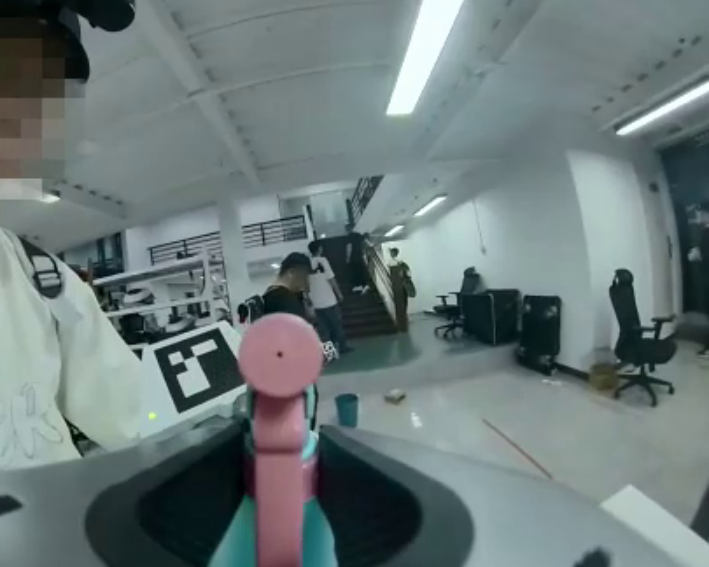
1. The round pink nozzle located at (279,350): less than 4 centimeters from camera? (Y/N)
N
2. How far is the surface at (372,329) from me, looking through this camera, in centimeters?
Roughly 526.2 centimeters
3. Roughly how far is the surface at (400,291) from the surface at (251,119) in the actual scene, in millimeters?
Roughly 4165 millimeters
